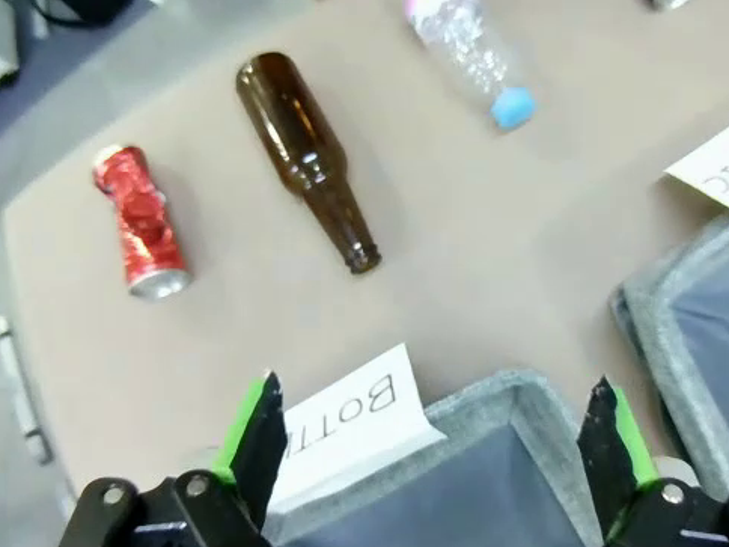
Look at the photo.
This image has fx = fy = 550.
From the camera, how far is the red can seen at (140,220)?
16.9 in

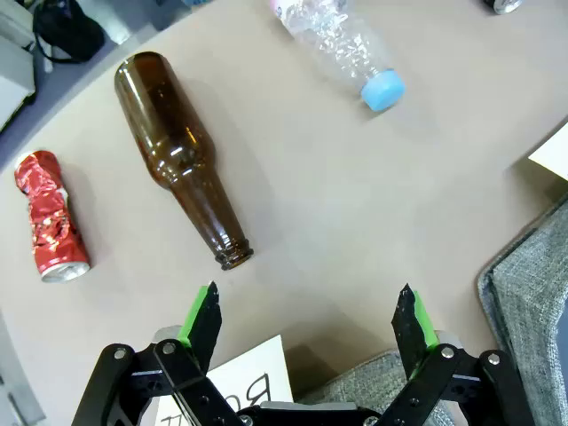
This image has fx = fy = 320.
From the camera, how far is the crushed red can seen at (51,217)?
9.6 in

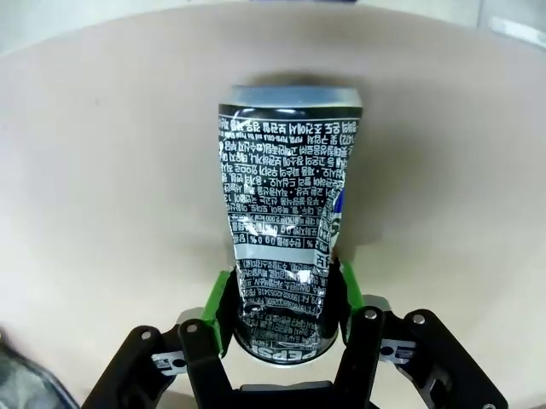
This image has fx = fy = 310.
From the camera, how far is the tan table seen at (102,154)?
6.2 in

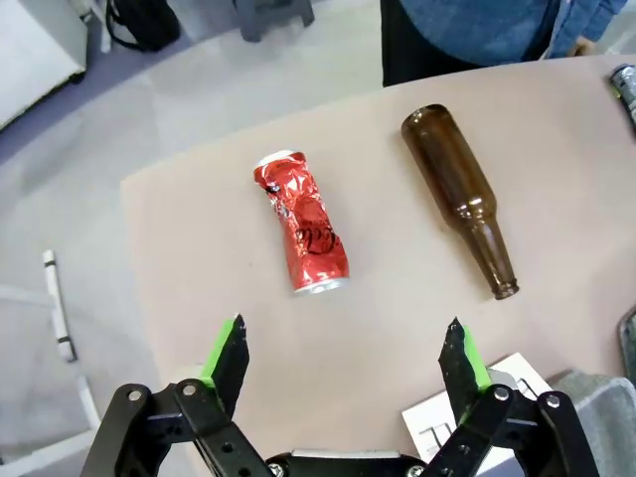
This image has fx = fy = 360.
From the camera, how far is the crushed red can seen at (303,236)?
12.1 in

